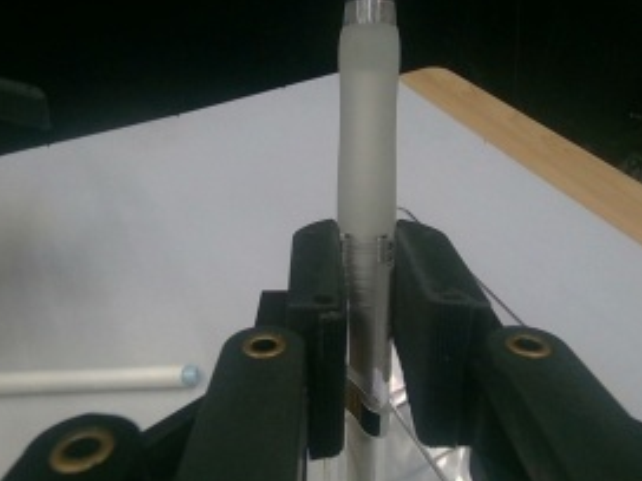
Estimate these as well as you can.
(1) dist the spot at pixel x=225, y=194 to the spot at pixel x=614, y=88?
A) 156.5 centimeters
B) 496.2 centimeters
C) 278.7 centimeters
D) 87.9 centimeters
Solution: A)
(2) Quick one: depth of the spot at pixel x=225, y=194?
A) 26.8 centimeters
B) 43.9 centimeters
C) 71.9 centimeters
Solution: B)
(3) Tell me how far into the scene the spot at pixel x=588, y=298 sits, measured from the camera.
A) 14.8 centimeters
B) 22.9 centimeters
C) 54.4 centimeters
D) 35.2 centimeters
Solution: D)
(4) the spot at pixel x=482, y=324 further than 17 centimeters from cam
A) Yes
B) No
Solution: B)
